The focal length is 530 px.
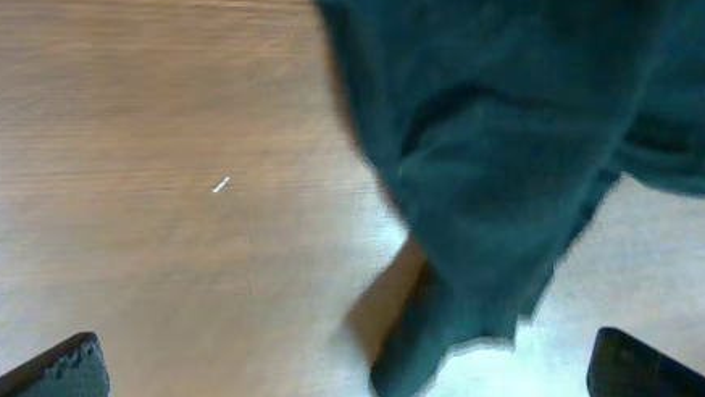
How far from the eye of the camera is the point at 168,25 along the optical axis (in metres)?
0.146

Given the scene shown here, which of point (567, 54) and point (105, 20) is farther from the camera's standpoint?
point (567, 54)

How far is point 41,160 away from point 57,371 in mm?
93

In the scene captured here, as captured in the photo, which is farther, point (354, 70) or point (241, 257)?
point (241, 257)

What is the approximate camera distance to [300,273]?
0.655 feet

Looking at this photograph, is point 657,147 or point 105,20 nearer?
point 105,20

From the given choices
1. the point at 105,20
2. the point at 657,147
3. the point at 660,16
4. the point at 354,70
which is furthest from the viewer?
the point at 657,147

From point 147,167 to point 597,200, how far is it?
184 millimetres

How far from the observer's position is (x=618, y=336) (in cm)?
8.9

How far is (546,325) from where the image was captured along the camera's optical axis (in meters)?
0.259

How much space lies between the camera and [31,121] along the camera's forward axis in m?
0.147

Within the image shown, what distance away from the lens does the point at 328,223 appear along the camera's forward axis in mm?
193

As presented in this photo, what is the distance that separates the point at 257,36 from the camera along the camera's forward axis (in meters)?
0.155

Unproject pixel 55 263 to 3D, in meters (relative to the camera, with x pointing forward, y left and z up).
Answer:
(0.169, 0.095, -0.021)

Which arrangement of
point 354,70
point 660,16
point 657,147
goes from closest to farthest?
point 354,70, point 660,16, point 657,147

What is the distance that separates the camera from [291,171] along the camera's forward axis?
0.587 feet

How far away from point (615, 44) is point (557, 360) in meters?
0.165

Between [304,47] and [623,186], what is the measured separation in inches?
6.19

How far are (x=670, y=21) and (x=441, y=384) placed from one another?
0.185 metres

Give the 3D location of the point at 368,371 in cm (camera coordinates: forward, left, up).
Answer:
(23.5, -0.7, -7.7)

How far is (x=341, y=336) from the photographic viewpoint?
8.70 inches

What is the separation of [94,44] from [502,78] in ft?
0.435

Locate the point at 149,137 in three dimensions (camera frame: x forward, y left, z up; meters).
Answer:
(0.159, 0.062, 0.019)
